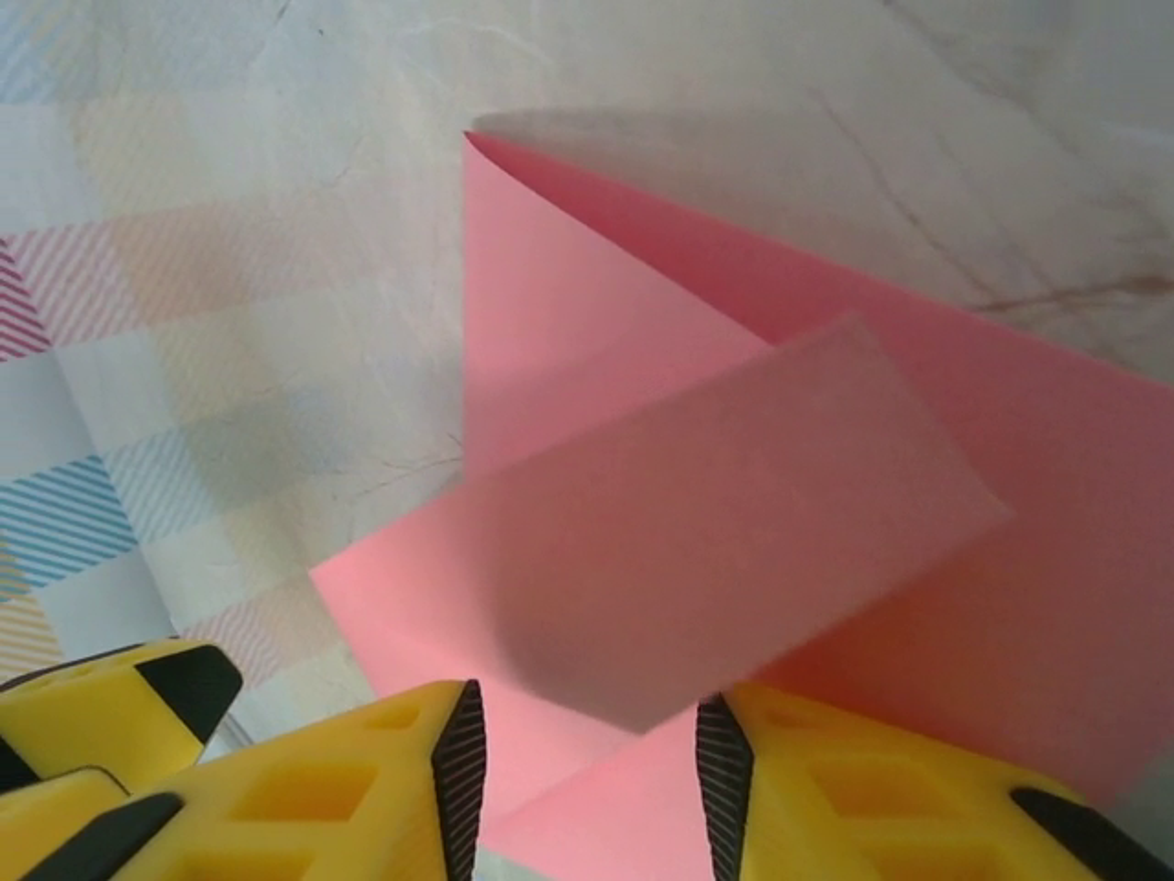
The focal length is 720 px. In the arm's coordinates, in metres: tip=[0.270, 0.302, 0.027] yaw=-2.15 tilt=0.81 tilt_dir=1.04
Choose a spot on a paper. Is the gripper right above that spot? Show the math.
Paper: at (1024, 650)
Spot straight below the gripper: (593, 712)
Gap right in the picture ≈ 0.040 m
Gap up in the picture ≈ 0.027 m
Picture right, in the arm's axes = (cos(yaw), sin(yaw)) = (cos(-2.15), sin(-2.15)) = (-0.547, -0.837)
Picture up, in the arm's axes = (-sin(yaw), cos(yaw)) = (0.837, -0.547)
Move = gap right × picture right + gap up × picture up = 0.040 × (-0.547, -0.837) + 0.027 × (0.837, -0.547) = (0.001, -0.048) m
Goal = tip + move = (0.270, 0.302) + (0.001, -0.048) = (0.271, 0.254) m
Distance to move = √(0.001² + (-0.048)²) = 0.048 m
Lined up (within 0.02 m)? 0.048 ≥ 0.02, so no
